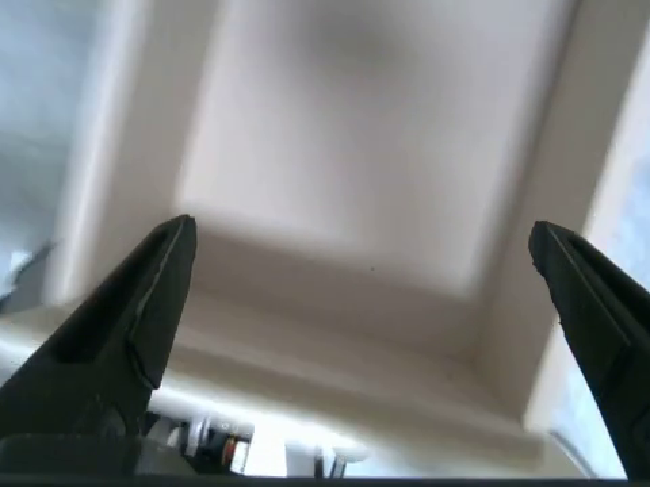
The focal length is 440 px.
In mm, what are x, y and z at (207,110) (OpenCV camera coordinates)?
(-115, -131, 437)

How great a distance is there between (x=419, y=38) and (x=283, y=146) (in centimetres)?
16.6

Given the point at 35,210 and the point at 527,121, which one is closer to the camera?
the point at 527,121

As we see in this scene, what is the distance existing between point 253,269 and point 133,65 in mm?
220

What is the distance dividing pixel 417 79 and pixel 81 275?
33.8 centimetres

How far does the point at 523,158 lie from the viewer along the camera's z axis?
1.353 ft

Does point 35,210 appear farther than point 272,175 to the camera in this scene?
Yes

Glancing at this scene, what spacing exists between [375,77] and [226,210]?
0.197 metres

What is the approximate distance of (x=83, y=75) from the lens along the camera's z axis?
0.778 meters

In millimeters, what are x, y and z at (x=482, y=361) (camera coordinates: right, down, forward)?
(148, 111, 412)

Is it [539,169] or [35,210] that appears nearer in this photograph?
[539,169]

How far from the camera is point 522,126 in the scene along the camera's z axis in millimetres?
418

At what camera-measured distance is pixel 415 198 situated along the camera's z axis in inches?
17.30

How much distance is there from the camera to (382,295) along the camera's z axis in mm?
451

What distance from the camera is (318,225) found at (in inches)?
17.65

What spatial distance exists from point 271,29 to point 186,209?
0.642ft

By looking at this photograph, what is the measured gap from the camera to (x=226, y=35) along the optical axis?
42.4cm

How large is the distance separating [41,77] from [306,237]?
653mm

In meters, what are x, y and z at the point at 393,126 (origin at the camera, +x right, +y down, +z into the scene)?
(0.067, -0.115, 0.434)

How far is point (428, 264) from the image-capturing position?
44.5 centimetres

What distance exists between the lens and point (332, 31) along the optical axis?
42.7cm
